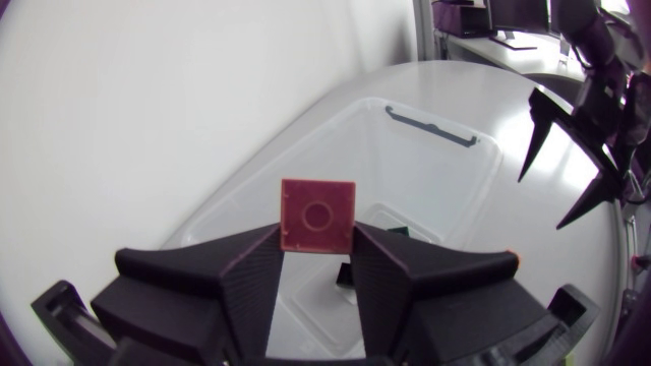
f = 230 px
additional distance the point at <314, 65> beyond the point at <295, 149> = 41.7 centimetres.
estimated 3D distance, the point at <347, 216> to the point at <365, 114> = 20.9 centimetres.
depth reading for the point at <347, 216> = 10.0 centimetres.
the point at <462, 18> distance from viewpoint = 85.9 centimetres.
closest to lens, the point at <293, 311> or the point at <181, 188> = The point at <293, 311>.
